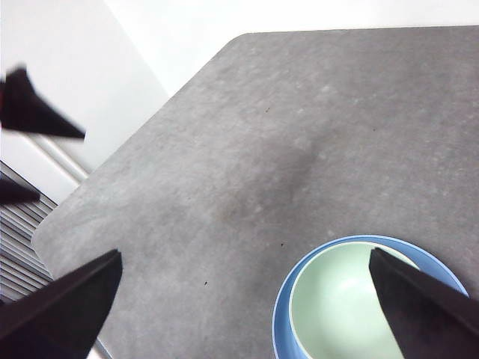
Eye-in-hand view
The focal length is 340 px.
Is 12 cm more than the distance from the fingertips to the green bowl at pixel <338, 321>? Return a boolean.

false

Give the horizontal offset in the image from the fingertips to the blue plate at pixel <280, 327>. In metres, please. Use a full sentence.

The arm's lateral step to align the jaws with the blue plate at pixel <280, 327> is 0.038 m to the right.

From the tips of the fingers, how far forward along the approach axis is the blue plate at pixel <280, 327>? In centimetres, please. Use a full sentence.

The forward distance from the fingertips along the tool axis to the blue plate at pixel <280, 327> is 18.9 cm.

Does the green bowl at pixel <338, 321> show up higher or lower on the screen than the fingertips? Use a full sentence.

In the picture, the green bowl at pixel <338, 321> appears lower than the fingertips.

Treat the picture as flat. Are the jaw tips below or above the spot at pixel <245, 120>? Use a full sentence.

The jaw tips appear below the spot at pixel <245, 120> in the picture.

